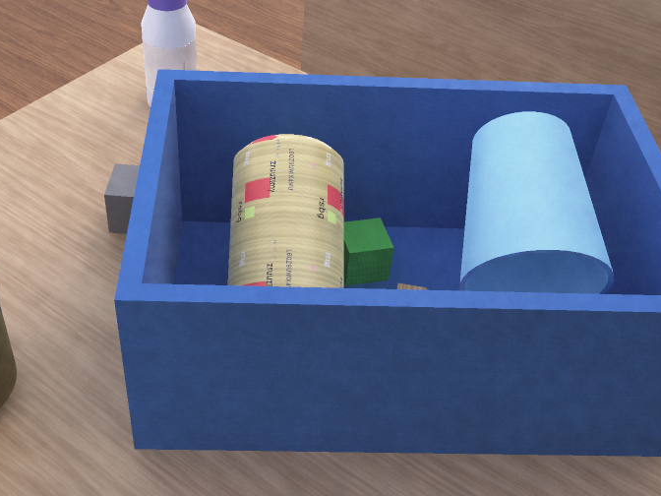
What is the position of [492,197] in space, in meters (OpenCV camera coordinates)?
(0.087, -0.027, 0.480)

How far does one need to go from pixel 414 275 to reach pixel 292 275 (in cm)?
14.4

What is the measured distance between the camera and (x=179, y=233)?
0.607 metres

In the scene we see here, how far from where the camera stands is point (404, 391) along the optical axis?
0.463m

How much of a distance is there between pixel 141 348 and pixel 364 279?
0.198 metres

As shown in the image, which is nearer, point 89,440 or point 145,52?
point 89,440

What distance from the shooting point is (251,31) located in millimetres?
2505

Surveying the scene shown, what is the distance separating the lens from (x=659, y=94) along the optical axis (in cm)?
83.1

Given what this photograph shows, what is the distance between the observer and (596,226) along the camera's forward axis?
474 mm

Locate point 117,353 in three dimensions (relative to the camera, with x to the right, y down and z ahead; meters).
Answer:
(-0.130, 0.065, 0.538)

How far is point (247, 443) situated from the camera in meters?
0.490

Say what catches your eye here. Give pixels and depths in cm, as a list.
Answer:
- cup (530, 212): 46.3 cm
- cube (366, 252): 57.4 cm

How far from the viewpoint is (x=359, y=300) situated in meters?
0.419

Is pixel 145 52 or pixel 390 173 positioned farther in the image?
pixel 145 52

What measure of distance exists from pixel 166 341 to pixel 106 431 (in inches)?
3.94

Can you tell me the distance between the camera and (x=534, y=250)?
1.474ft

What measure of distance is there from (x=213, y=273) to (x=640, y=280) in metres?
0.267
